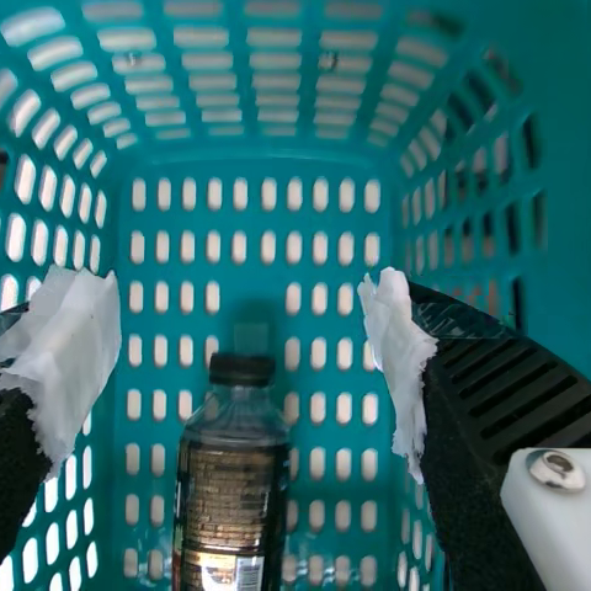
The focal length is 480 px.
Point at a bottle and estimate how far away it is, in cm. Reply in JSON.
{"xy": [233, 493], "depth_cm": 25.9}
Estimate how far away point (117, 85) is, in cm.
25.4
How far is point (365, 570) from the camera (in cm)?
32.5
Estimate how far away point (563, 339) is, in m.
0.16
